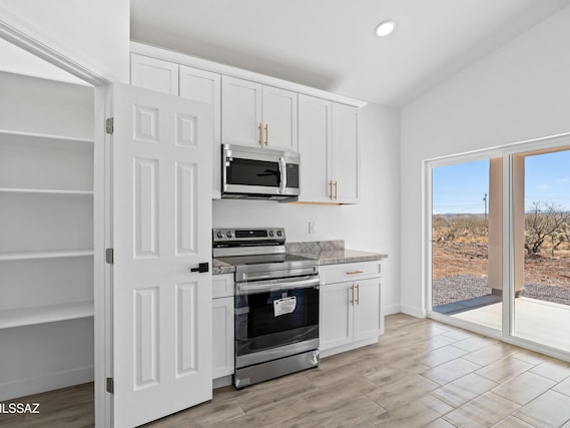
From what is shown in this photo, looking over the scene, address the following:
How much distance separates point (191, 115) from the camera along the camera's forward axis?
2.20m

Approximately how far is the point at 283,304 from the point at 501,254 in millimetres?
2422

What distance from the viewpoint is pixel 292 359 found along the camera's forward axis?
2.68 meters

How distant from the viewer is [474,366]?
2853 mm

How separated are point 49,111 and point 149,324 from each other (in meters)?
1.74

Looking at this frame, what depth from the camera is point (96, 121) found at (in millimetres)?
1960

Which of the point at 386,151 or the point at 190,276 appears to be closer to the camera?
the point at 190,276

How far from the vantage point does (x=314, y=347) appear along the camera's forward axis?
281 cm

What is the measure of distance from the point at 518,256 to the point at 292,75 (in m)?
2.91

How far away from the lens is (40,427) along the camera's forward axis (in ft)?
6.45

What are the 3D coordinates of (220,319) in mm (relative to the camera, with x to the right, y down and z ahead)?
(-474, 772, 2387)

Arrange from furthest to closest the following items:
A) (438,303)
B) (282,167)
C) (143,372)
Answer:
1. (438,303)
2. (282,167)
3. (143,372)

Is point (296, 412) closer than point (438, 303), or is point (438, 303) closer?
point (296, 412)

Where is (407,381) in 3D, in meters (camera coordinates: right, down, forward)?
(0.95, 1.30, 2.59)

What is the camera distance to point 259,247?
10.5ft

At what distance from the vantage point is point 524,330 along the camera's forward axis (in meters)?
3.33

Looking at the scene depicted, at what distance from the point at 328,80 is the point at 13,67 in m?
2.73

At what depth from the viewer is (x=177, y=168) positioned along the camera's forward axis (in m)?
2.14

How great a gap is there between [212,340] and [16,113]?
7.04 ft

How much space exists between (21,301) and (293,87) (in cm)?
280

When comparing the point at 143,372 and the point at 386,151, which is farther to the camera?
the point at 386,151

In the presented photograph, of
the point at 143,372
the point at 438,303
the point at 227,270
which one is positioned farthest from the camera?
the point at 438,303

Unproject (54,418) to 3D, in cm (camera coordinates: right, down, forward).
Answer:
(-149, 132, 206)
